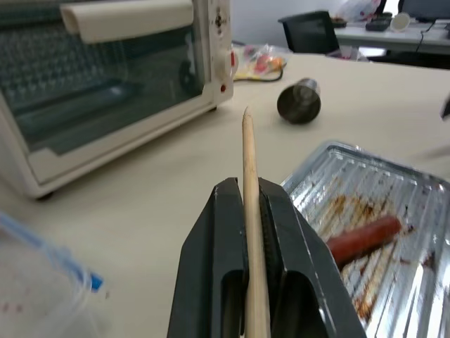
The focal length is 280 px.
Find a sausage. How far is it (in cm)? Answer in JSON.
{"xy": [354, 243], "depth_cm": 21.6}
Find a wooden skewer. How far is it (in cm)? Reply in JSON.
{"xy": [256, 301], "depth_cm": 6.0}
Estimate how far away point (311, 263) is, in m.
0.061
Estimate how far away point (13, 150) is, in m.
0.241
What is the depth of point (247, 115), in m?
0.162
